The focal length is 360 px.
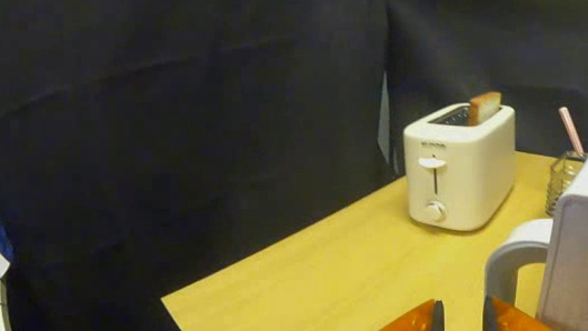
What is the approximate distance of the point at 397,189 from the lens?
65.7 centimetres

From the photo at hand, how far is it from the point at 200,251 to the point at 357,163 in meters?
0.512

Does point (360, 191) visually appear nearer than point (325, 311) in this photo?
No

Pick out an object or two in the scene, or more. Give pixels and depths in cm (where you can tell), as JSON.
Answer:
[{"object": "wooden table", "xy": [321, 291], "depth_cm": 43.6}, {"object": "white curved handle", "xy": [510, 259]}, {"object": "white toaster", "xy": [458, 167], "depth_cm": 43.5}, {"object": "glass jar", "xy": [567, 174]}]

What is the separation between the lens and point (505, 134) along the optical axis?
0.485 m

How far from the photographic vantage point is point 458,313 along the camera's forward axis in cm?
33.2

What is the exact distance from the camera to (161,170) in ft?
2.522

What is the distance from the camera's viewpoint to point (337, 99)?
0.936 meters

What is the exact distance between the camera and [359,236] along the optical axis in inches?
21.44

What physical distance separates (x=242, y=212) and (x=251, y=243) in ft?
0.323

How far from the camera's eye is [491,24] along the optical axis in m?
0.705

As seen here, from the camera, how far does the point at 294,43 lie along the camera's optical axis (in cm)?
83.3

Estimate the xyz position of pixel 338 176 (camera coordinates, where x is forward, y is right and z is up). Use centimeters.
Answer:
(100.3, 12.2, -3.3)

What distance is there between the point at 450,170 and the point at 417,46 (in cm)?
59.2

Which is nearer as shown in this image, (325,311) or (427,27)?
(325,311)

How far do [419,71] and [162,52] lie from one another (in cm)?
66.2

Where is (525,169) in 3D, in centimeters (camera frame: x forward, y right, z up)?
(59.6, 43.9, -1.0)

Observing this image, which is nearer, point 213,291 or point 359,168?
point 213,291
